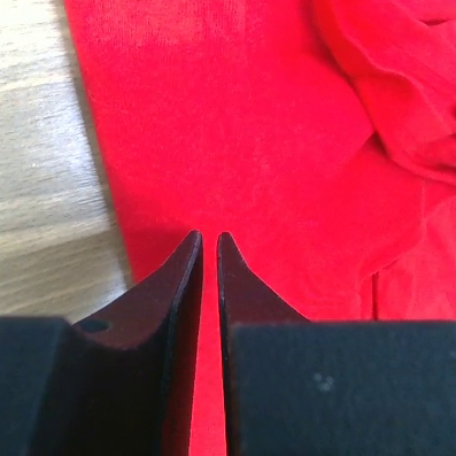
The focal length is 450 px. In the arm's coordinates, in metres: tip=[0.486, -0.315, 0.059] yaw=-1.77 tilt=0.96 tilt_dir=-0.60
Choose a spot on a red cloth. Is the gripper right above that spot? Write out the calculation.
Red cloth: at (291, 68)
Spot straight below the gripper: (175, 233)
Error right in the image ≈ 0.053 m
Error up in the image ≈ 0.069 m
Image right, in the arm's axes = (cos(yaw), sin(yaw)) = (cos(-1.77), sin(-1.77)) = (-0.198, -0.980)
Image up, in the arm's axes = (-sin(yaw), cos(yaw)) = (0.980, -0.198)
Move = error right × image right + error up × image up = 0.053 × (-0.198, -0.980) + 0.069 × (0.980, -0.198) = (0.057, -0.066) m
Target = tip + move = (0.486, -0.315) + (0.057, -0.066) = (0.543, -0.381) m
Distance to move = √(0.057² + (-0.066)²) = 0.087 m
Lined up (within 0.02 m)? 0.087 ≥ 0.02, so no
